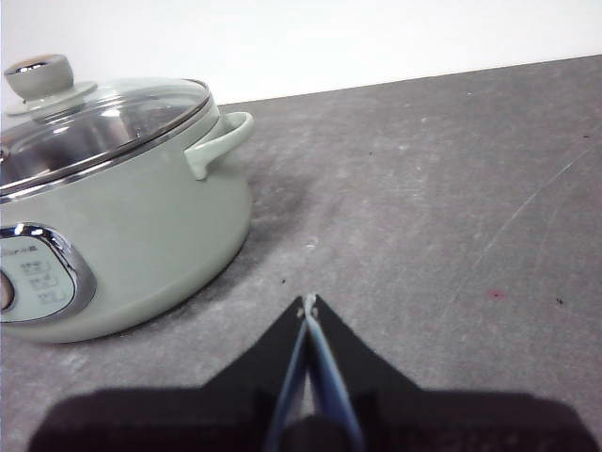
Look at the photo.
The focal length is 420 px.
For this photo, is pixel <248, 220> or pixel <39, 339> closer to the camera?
That would be pixel <39, 339>.
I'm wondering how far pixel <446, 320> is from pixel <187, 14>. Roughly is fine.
About 29 inches, straight-line.
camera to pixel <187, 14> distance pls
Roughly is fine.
30 inches or so.
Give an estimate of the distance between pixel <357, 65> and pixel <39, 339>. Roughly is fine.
Approximately 25 inches.
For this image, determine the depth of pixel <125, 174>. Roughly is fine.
Pixel <125, 174> sits about 11 inches away.
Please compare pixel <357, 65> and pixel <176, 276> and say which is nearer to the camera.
Pixel <176, 276>, by the look of it.
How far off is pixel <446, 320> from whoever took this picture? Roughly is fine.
About 11 inches.
